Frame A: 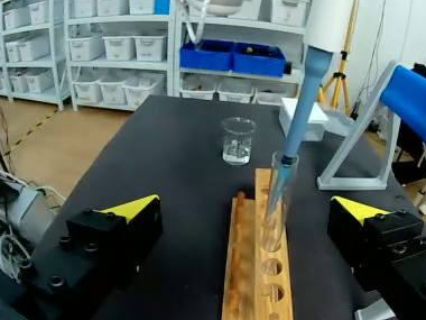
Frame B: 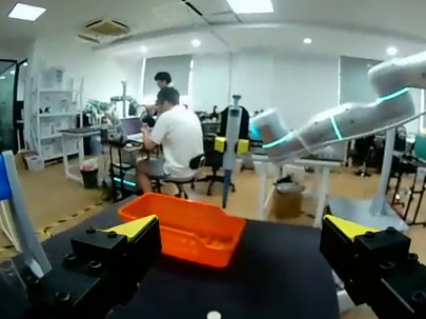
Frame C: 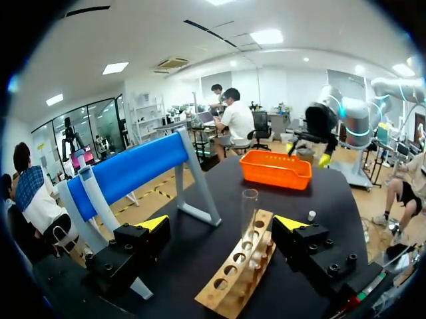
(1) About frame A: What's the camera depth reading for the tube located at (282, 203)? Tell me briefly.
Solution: I'd estimate 7.5 in.
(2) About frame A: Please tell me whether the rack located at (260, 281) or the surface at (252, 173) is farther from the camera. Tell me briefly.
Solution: It's the surface at (252, 173).
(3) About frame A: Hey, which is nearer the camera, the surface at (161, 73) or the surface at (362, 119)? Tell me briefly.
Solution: The surface at (362, 119) is nearer.
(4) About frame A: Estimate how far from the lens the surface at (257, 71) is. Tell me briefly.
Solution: The camera is 67.8 in from the surface at (257, 71).
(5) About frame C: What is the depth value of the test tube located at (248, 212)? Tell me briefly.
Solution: Its depth is about 7.1 in.
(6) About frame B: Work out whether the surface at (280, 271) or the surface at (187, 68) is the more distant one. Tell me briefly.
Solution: It would be the surface at (187, 68).
